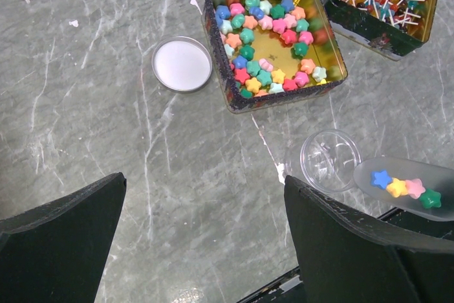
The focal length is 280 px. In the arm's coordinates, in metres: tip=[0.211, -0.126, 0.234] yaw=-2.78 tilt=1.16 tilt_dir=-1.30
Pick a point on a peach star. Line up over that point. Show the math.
Peach star: pixel (233, 41)
Where the gripper would land: (175, 206)
Offset right in the image: about 0.071 m
Offset up in the image: about 0.237 m
Image right, in the arm's axes = (cos(yaw), sin(yaw)) = (cos(-2.78), sin(-2.78)) = (-0.935, -0.354)
Image up, in the arm's axes = (-sin(yaw), cos(yaw)) = (0.354, -0.935)
Move = offset right * image right + offset up * image up = 0.071 * (-0.935, -0.354) + 0.237 * (0.354, -0.935) = (0.018, -0.247) m
Target = tip + move = (0.211, -0.126) + (0.018, -0.247) = (0.229, -0.373) m
Length of the move = sqrt(0.018^2 + (-0.247)^2) = 0.248 m
Lined up before the move (within 0.02 m)? 0.248 >= 0.02, so no
